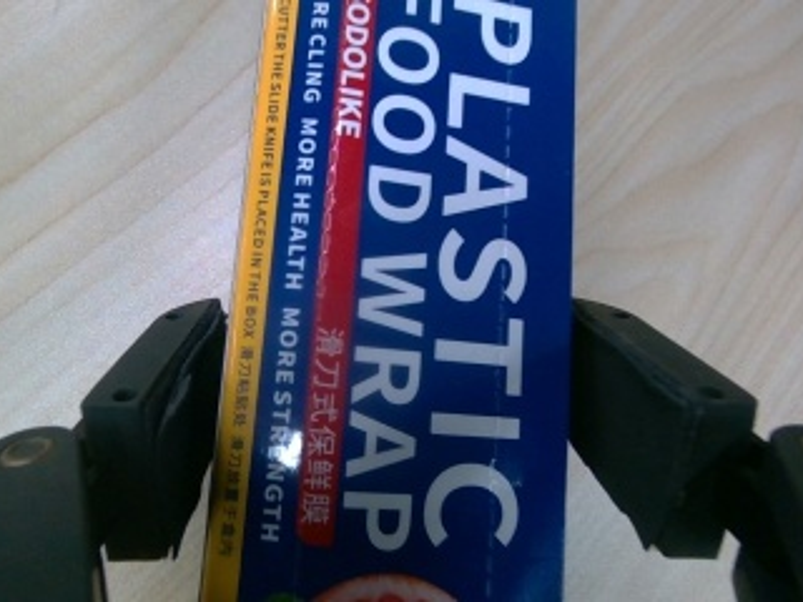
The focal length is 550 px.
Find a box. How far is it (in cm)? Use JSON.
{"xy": [387, 495], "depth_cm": 6.5}
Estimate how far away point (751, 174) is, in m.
0.154
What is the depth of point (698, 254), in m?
0.148
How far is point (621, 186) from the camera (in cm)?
14.7
